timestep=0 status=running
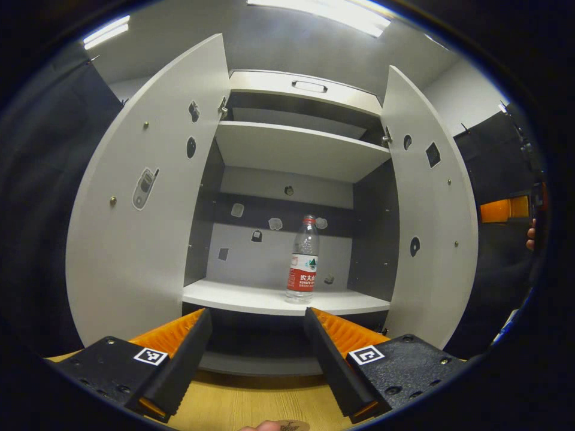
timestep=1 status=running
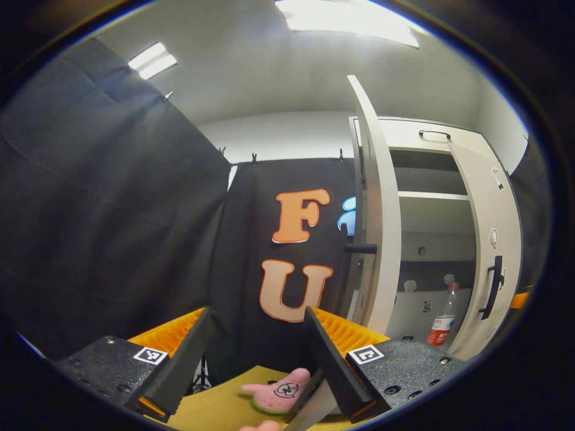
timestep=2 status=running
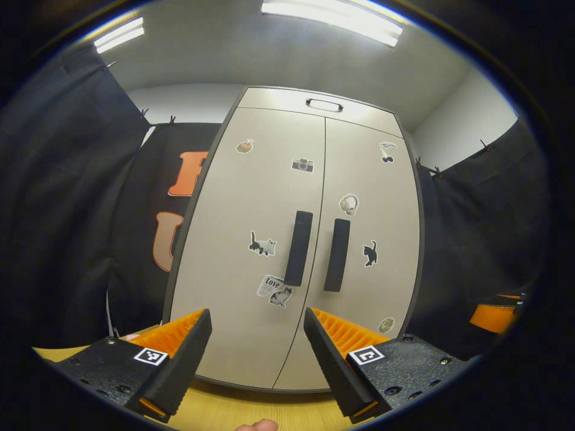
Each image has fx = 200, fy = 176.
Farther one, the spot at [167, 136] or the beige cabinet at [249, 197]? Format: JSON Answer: {"estimate": "spot at [167, 136]"}
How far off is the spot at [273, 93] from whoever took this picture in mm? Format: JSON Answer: {"estimate_mm": 497}
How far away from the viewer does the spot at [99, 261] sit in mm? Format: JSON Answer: {"estimate_mm": 489}
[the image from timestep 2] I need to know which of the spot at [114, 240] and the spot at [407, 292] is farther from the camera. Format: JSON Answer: {"estimate": "spot at [114, 240]"}
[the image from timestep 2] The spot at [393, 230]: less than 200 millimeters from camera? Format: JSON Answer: {"estimate": false}
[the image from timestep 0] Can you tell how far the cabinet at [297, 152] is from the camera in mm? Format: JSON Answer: {"estimate_mm": 529}
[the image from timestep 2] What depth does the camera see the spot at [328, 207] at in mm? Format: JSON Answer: {"estimate_mm": 380}
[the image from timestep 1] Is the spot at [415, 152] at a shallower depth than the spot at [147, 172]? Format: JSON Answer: {"estimate": true}
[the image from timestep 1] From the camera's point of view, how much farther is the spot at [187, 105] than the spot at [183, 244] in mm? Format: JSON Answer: {"estimate_mm": 944}
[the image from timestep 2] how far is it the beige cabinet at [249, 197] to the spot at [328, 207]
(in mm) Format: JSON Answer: {"estimate_mm": 158}
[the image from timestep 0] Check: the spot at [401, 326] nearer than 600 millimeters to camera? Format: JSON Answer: {"estimate": true}
